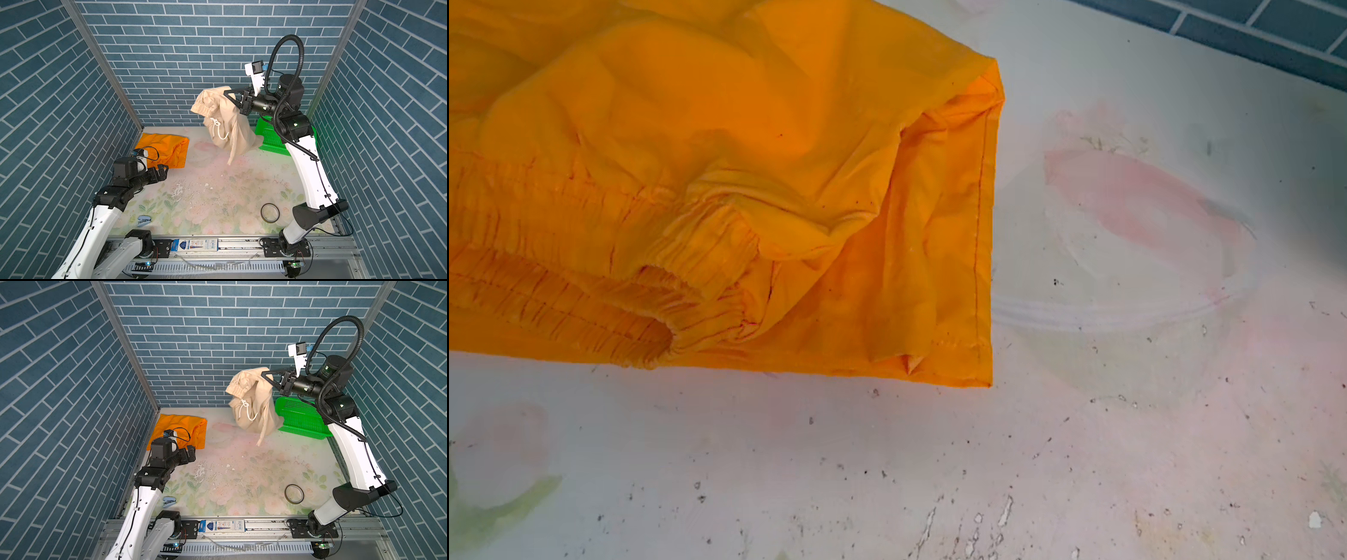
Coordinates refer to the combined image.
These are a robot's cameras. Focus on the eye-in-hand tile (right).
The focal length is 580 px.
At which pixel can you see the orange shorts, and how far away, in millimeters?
[656, 168], 328 millimeters

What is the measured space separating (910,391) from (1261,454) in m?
0.24

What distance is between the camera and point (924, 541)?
0.29 metres

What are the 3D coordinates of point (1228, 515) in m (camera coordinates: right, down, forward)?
(0.208, 0.139, 0.321)

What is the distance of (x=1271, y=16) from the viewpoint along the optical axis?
51.4 cm

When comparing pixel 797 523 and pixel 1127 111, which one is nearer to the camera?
pixel 797 523

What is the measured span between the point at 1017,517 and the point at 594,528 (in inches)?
8.08

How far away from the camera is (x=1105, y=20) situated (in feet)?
1.68

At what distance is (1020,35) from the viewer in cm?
48.4

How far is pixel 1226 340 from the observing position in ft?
1.25

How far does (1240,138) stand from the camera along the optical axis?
47.8 centimetres

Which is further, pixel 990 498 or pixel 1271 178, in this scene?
pixel 1271 178

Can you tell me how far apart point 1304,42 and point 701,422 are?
0.61m

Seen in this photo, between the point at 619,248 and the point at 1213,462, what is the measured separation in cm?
35.7

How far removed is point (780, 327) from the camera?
0.33m

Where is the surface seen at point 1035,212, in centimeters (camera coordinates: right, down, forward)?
(9.9, -4.2, 40.5)

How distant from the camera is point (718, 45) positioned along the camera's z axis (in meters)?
0.35

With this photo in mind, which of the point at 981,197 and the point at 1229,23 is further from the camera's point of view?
the point at 1229,23
